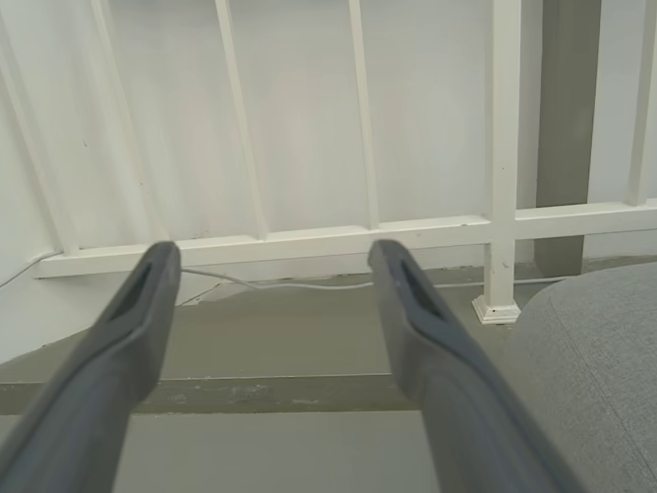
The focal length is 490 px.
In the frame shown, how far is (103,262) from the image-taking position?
0.864 m

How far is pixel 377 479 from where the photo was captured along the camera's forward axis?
68.9 cm

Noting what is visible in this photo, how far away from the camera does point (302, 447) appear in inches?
29.36

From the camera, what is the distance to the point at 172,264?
10.0cm

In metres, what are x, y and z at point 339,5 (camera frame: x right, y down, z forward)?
(0.022, -0.461, 0.907)

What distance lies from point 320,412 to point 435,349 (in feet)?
2.516

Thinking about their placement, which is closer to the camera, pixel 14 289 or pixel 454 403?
pixel 454 403

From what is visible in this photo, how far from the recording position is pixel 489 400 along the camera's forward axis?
2.91 inches

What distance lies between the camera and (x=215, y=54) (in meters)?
0.933

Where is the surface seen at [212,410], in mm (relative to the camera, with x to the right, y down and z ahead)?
(-198, 282, 818)

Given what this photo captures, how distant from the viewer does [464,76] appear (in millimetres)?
964

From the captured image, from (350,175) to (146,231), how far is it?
46.4 cm

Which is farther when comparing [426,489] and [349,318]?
[349,318]

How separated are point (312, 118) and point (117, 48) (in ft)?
1.385

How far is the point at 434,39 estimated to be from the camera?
3.075 ft

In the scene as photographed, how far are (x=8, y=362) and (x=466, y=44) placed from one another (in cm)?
108.5

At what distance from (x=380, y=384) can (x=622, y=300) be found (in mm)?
408

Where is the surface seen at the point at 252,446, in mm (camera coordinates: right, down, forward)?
(-120, 311, 755)

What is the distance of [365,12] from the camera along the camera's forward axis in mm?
918

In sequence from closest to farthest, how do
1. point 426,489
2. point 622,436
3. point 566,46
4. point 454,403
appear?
point 454,403 < point 622,436 < point 426,489 < point 566,46

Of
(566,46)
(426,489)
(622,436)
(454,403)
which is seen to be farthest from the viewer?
(566,46)

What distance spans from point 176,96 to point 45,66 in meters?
0.260

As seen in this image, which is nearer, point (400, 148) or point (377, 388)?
point (377, 388)
